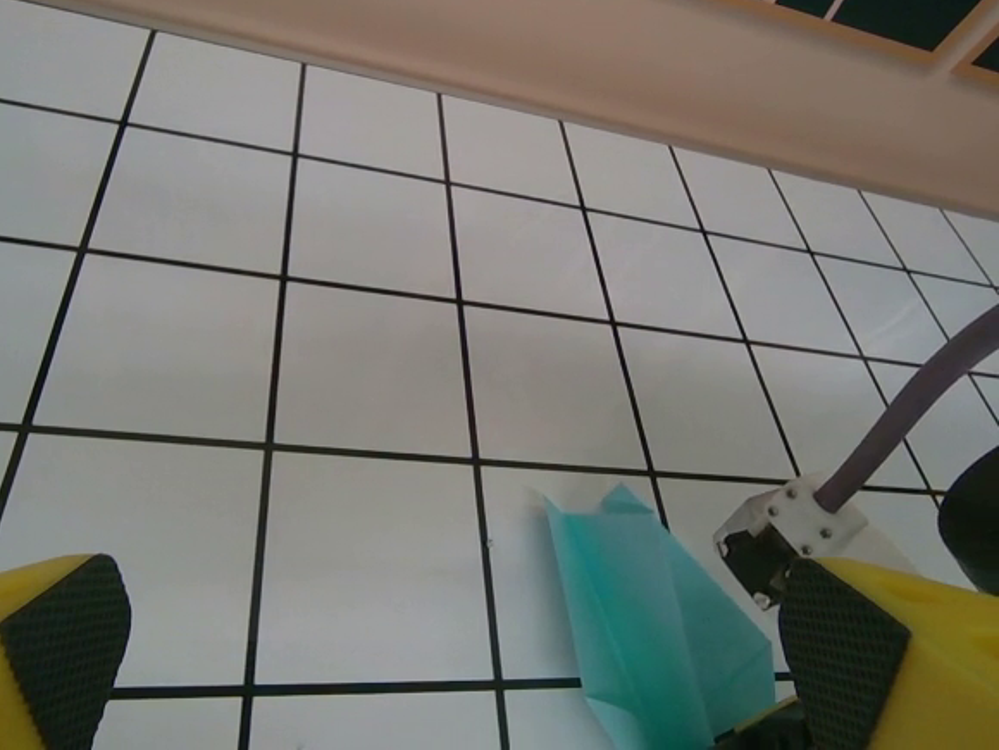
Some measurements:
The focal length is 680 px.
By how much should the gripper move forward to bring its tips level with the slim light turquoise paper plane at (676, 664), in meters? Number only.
0.128
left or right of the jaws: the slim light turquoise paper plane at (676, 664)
right
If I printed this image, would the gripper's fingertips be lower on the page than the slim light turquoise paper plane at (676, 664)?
no
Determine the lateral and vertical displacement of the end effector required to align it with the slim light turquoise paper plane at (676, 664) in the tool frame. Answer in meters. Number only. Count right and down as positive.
(0.096, 0.178)
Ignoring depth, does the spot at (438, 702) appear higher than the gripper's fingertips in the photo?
no
